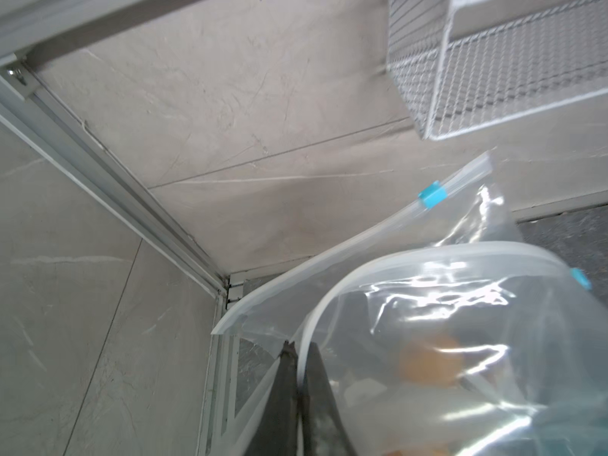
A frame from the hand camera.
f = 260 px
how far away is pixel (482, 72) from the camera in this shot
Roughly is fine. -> roughly 21 centimeters
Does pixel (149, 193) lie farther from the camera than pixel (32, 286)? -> yes
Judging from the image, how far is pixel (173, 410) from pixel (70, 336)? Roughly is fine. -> roughly 19 centimeters
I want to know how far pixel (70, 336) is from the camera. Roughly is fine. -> roughly 26 centimeters
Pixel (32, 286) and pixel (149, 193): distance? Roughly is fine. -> roughly 15 centimeters
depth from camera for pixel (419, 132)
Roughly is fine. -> roughly 19 centimeters
